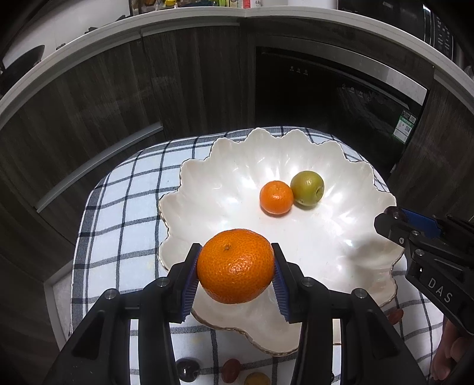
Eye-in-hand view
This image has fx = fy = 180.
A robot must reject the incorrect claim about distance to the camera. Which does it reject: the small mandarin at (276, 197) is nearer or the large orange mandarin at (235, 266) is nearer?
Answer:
the small mandarin is nearer
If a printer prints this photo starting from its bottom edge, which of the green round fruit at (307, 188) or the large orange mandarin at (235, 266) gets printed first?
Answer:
the large orange mandarin
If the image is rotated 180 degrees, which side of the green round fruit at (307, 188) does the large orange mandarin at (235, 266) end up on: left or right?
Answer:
right
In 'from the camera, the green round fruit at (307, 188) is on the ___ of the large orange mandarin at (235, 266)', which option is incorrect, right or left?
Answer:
left
